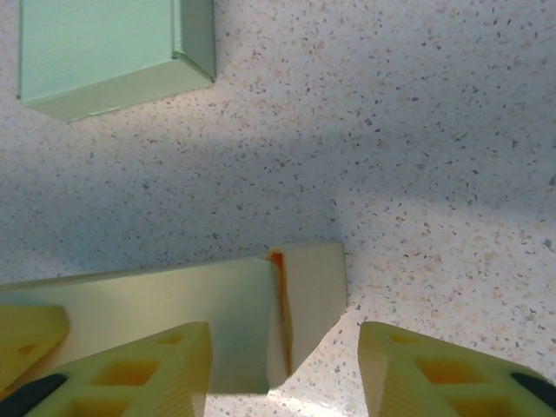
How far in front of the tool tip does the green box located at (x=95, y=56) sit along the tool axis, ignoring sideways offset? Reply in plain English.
18.2 cm from the fingertips.
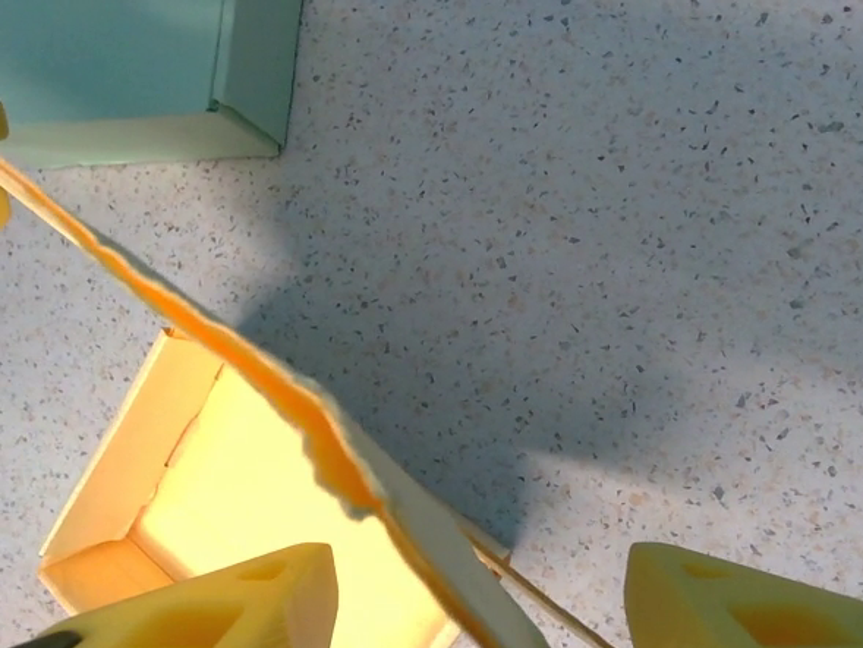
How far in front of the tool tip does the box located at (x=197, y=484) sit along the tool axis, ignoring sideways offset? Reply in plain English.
12.9 cm from the fingertips.
